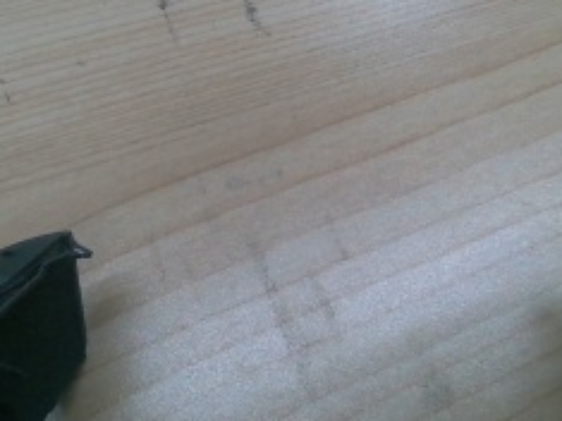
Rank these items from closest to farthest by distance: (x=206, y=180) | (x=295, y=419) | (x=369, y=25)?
(x=295, y=419) → (x=206, y=180) → (x=369, y=25)

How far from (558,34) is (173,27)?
99mm

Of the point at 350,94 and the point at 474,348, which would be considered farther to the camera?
the point at 350,94

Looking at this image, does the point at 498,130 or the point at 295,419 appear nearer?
the point at 295,419

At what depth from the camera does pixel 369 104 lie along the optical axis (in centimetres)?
12.3

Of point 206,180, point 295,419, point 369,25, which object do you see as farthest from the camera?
point 369,25

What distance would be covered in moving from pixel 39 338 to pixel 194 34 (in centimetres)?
8.8

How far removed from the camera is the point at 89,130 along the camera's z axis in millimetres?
120

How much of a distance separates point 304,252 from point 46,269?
5.0cm

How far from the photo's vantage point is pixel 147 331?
0.099 m

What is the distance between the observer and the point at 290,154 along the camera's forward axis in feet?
0.383

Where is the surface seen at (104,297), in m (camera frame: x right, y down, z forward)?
(-0.035, 0.017, 0.102)

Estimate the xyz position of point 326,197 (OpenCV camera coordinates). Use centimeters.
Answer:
(1.0, -0.3, 11.2)

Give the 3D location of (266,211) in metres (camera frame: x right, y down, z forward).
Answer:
(-0.003, 0.000, 0.110)

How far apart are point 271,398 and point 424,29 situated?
98 millimetres

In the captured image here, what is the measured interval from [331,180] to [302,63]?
0.034m

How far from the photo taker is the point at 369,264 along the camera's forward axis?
0.105m

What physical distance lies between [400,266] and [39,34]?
0.107 m

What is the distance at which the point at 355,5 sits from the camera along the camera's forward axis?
0.452 feet

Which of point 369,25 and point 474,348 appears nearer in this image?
point 474,348

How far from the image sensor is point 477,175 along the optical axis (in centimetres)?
11.4

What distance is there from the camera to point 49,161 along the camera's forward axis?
11.6 centimetres

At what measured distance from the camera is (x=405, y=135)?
119 millimetres
